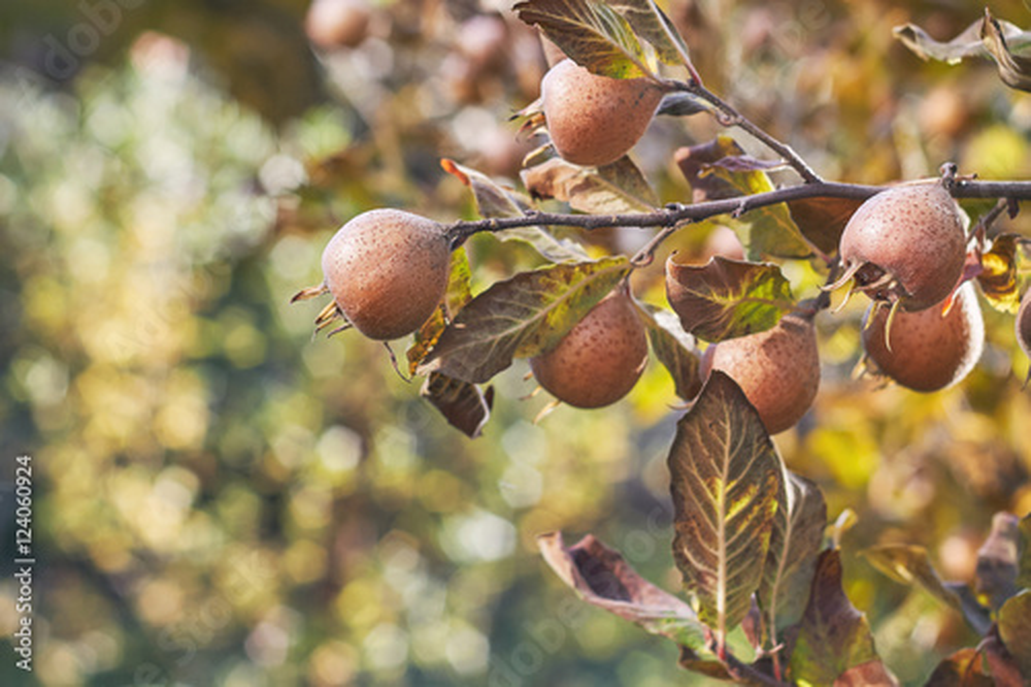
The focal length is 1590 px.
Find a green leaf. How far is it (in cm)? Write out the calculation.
Pixel: (722, 502)
Endpoints: (722, 374), (722, 636)
Size in the image = 636 - 374 = 262 px
Actual size ~ 7.6 cm
Depth = focal length * actual size / size in the image = 1590 * 7.6 / 262 = 46.1 cm
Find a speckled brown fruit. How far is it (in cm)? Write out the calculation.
Pixel: (386, 271)
Endpoints: (359, 331), (413, 215)
Size in the image = sqrt((413 - 359)**2 + (331 - 215)**2) = 128 px
Actual size ~ 3.4 cm
Depth = focal length * actual size / size in the image = 1590 * 3.4 / 128 = 42.2 cm
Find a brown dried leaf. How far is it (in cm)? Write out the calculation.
Pixel: (621, 589)
Endpoints: (539, 537), (706, 642)
Size in the image = sqrt((706 - 539)**2 + (642 - 537)**2) = 197 px
Actual size ~ 6.4 cm
Depth = focal length * actual size / size in the image = 1590 * 6.4 / 197 = 51.7 cm
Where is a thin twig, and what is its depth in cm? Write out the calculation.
Pixel: (755, 131)
Endpoints: (685, 83), (821, 182)
Size in the image = sqrt((821 - 685)**2 + (182 - 83)**2) = 168 px
Actual size ~ 4.8 cm
Depth = focal length * actual size / size in the image = 1590 * 4.8 / 168 = 45.4 cm
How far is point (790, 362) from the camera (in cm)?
46.1
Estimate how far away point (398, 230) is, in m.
0.43
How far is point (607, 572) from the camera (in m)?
0.53
